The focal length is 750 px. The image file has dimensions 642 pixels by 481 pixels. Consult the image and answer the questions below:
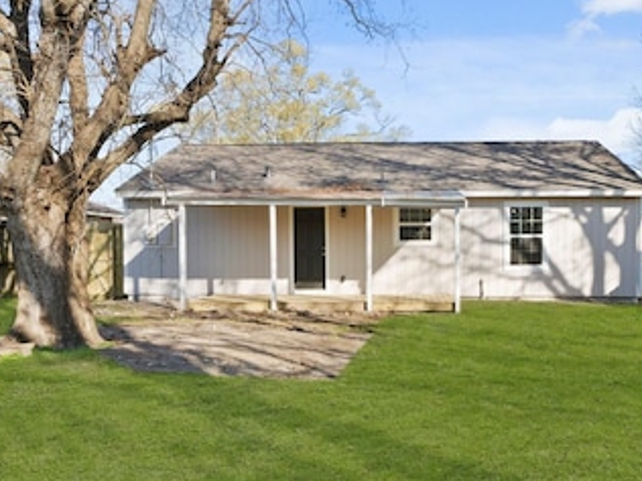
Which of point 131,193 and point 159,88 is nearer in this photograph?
point 159,88

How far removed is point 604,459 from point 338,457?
1.64 meters

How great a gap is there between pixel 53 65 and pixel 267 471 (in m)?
6.20

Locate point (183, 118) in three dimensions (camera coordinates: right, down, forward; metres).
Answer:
(-1.70, -1.53, 9.79)

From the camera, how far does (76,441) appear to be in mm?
5285

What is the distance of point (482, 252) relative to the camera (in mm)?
16674

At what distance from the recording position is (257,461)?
183 inches

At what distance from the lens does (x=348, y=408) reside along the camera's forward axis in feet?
19.5

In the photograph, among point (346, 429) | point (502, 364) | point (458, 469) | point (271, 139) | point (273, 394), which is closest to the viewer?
point (458, 469)

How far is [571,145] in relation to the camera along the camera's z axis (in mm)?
19179

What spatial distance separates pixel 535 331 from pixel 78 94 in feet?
22.8

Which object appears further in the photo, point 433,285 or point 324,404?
point 433,285

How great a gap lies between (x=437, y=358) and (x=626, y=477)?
439 cm

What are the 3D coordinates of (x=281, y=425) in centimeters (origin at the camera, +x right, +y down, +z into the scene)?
(-28, 136, 552)

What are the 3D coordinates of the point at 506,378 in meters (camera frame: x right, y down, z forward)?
(1.82, 1.35, 7.14)

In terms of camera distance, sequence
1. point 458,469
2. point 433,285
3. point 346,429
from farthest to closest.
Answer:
point 433,285, point 346,429, point 458,469

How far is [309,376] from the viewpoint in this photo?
7418 mm

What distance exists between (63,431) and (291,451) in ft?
5.91

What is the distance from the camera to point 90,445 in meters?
5.17

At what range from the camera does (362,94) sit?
39.4 metres

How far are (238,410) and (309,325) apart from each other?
237 inches

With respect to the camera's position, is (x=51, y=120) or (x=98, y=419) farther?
(x=51, y=120)

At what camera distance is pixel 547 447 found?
15.5 feet
